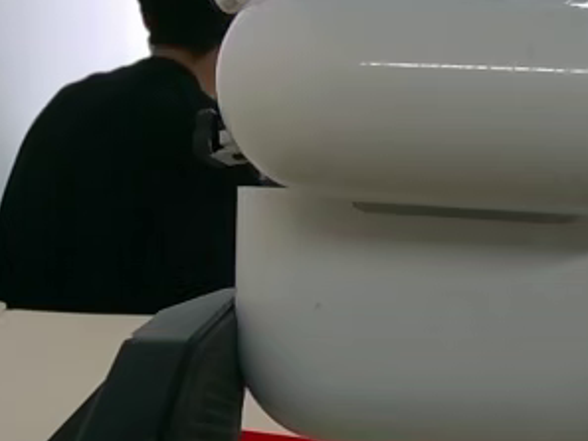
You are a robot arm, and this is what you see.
What distance separates the spot at (280, 22) from the camera?
A: 151 millimetres
B: 76 millimetres
C: 596 millimetres
D: 300 millimetres
B
So how far away from us is the spot at (135, 360) in this picture?
A: 36 millimetres
B: 77 millimetres
C: 112 millimetres
D: 53 millimetres
B
How much distance separates the camera from the spot at (365, 107)?
A: 147 millimetres
B: 18 millimetres
C: 73 millimetres
D: 36 millimetres
C
Has the spot at (396, 22) got more than 150 millimetres of space between it and the camera?
A: Yes
B: No
B
Depth reading at the spot at (288, 228)?
A: 86 millimetres
B: 46 millimetres
C: 161 millimetres
D: 303 millimetres
A
please estimate depth for the spot at (365, 200)
A: 81 millimetres
B: 48 millimetres
A
How far back from the lens is the spot at (307, 149)?
A: 37 millimetres
B: 329 millimetres
C: 76 millimetres
D: 158 millimetres
C
